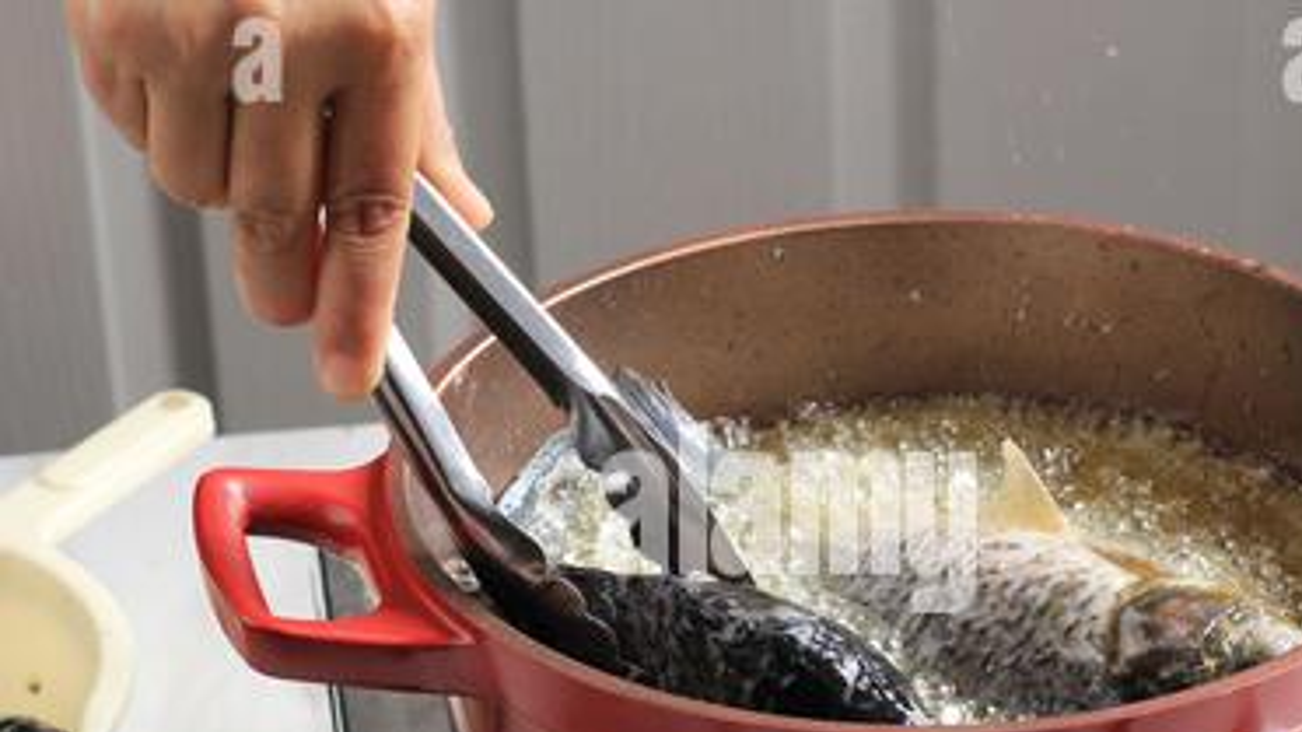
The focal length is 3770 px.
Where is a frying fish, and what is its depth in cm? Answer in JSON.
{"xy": [1062, 614], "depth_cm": 88.9}
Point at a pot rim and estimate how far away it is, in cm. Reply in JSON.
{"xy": [1037, 726], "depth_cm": 79.6}
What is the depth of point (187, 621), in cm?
109.2
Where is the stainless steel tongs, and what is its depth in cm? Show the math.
Pixel: (582, 394)
Edge pixels: (418, 176), (743, 579)
Apparent size = sqrt((743 - 418)^2 + (579 - 176)^2) = 518 px
True size ≈ 12.5 cm
Depth = focal length * true size / apparent size = 3770 * 12.5 / 518 = 91.0 cm
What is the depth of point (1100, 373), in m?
1.016
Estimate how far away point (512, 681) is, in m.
0.842
